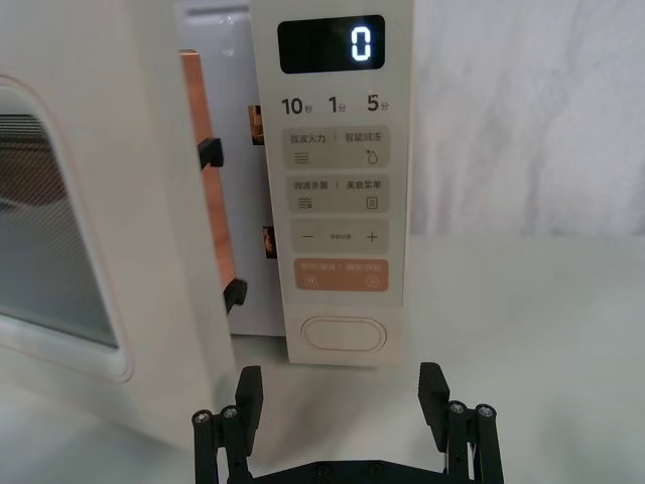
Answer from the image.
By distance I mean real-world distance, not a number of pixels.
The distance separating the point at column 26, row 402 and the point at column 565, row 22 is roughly 63.1 centimeters.
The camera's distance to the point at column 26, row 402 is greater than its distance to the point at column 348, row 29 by 8.9 centimeters.
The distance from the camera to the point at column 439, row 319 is 34.3 centimeters.
